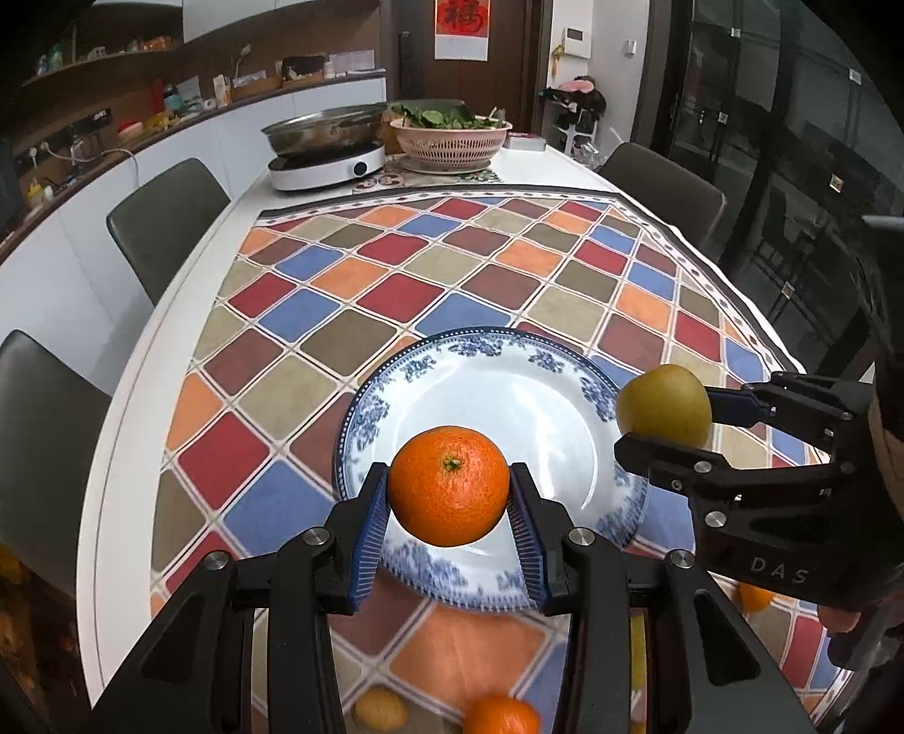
### For the blue-and-white plate seen at column 544, row 403 and the yellowish fruit seen at column 664, row 403, which is farther from the camera?
My answer is the blue-and-white plate.

### Before I do anything, I need to know how wide the orange seen at column 447, row 488 is. Use centimeters.
Somewhere near 3.6 cm.

